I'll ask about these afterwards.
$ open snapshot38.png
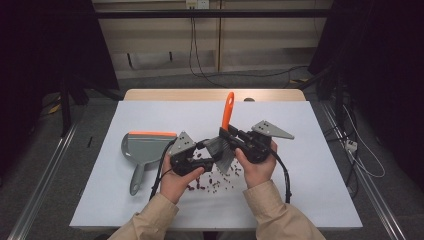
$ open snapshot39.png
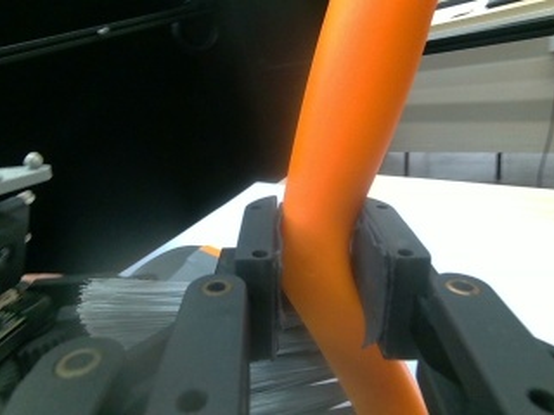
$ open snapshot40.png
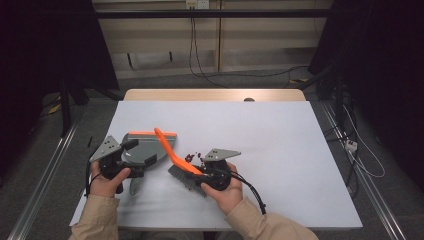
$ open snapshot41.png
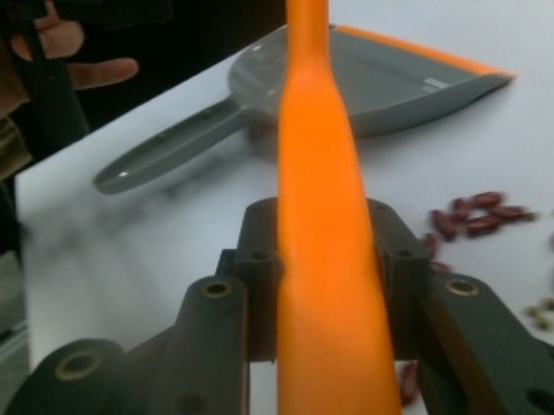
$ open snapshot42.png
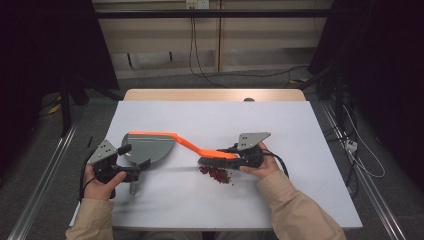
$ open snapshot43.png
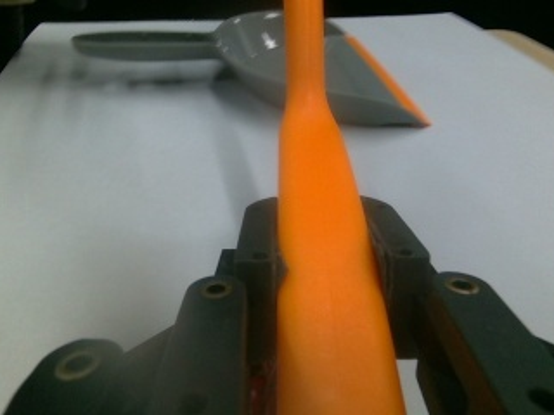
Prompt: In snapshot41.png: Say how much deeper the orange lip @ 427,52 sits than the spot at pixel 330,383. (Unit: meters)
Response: Roughly 0.21 m.

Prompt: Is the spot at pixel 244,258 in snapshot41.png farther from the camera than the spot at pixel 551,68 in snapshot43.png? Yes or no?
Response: No.

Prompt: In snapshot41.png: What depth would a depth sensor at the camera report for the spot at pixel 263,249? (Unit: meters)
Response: Roughly 0.08 m.

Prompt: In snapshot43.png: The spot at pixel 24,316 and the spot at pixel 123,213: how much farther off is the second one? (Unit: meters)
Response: Roughly 0.04 m.

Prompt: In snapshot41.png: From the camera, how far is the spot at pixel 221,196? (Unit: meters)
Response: Roughly 0.24 m.

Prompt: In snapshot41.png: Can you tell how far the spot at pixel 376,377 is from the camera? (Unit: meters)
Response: Roughly 0.06 m.

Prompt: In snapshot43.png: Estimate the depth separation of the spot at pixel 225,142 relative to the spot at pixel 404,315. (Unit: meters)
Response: Roughly 0.17 m.

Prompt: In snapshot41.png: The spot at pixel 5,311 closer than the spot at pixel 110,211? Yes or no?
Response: No.

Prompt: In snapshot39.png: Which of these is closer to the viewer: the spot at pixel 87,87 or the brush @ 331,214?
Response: The brush @ 331,214.

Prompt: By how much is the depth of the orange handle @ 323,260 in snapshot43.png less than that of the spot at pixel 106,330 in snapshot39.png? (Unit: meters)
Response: 0.05 m.

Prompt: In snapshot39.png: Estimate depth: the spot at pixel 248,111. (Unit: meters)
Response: Roughly 1.48 m.

